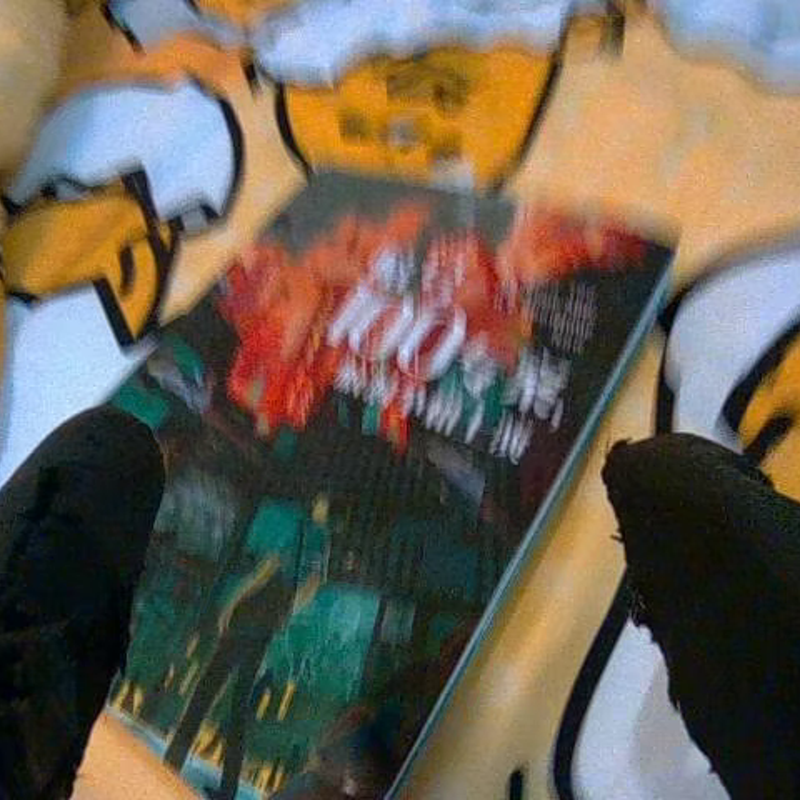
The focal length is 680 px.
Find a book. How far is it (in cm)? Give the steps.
Position in the image: (372, 409)
Edge pixels: (173, 767), (469, 194)
Size in pixels = √((469 - 173)² + (767 - 194)²) = 645 px
Real size ≈ 19.7 cm
Distance from the camera = focal length × real size / size in pixels = 680 × 19.7 / 645 = 20.8 cm
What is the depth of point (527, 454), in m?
0.18
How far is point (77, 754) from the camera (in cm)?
7.1
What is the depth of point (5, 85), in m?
0.27
